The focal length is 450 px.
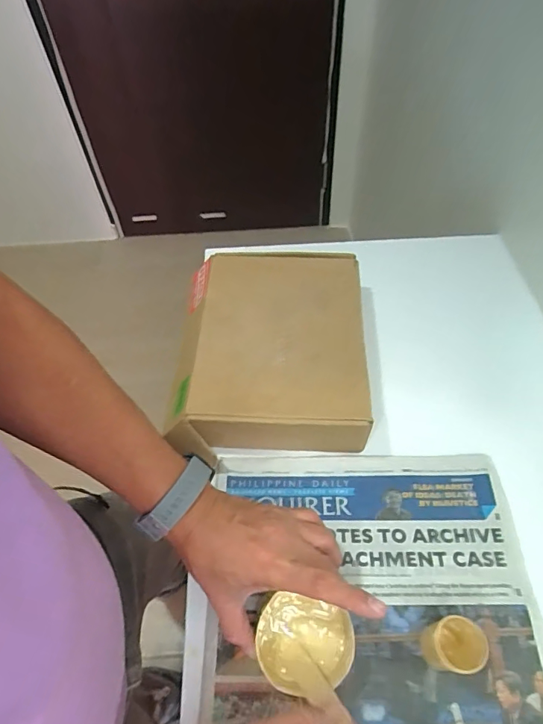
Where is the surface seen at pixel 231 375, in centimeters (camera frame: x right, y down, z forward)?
(-4.6, 1.6, 52.3)

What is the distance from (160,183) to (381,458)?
159.0cm

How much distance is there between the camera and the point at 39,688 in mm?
222

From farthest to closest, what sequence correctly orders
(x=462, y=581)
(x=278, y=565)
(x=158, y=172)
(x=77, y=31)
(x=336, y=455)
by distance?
(x=158, y=172) → (x=77, y=31) → (x=336, y=455) → (x=462, y=581) → (x=278, y=565)

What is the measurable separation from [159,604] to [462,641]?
0.94 metres

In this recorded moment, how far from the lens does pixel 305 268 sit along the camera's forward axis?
595 mm

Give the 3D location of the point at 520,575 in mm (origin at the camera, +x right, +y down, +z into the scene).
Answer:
(243, 207, 439)

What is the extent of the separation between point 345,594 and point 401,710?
0.471 ft

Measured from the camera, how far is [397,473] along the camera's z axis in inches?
19.96

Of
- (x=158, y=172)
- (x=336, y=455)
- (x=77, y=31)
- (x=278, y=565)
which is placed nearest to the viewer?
(x=278, y=565)

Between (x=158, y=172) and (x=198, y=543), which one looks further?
(x=158, y=172)

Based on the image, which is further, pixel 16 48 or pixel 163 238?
pixel 163 238

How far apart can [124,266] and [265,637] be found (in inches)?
67.04

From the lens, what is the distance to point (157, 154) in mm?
1688

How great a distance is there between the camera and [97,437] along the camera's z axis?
1.169ft

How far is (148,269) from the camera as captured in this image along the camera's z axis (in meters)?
1.85

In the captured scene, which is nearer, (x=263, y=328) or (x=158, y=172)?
(x=263, y=328)

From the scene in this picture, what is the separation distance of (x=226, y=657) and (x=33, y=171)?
1790mm

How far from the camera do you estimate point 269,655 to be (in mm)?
401

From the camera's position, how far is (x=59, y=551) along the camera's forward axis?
0.24m

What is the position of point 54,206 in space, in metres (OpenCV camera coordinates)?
(-0.838, -0.601, 1.746)

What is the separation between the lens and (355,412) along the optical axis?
47.6 centimetres

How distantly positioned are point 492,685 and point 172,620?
0.93 meters
